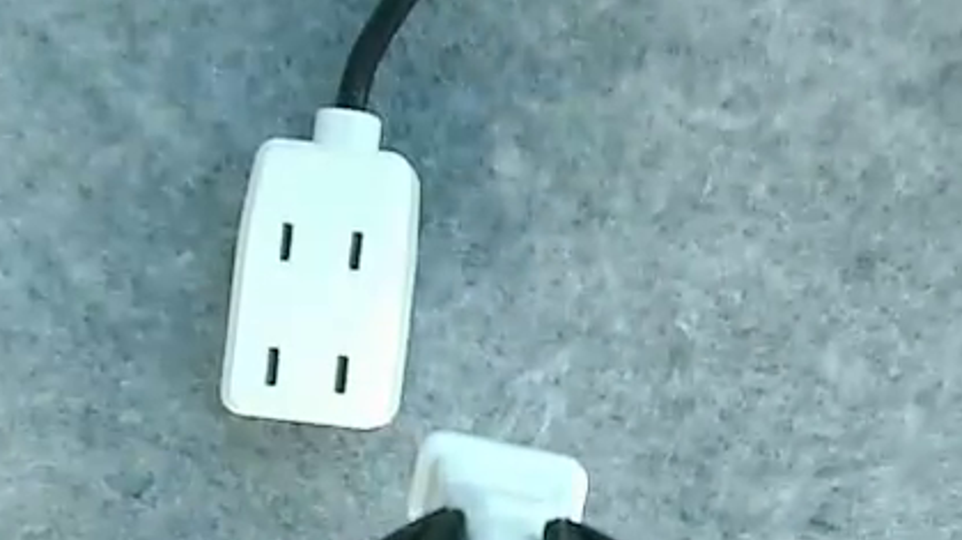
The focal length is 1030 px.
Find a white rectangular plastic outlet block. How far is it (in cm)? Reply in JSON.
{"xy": [320, 283], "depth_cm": 18.6}
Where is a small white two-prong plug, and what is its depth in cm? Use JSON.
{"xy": [501, 504], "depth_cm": 14.0}
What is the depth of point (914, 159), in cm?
21.1
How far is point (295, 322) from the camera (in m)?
0.19
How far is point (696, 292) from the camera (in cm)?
20.9
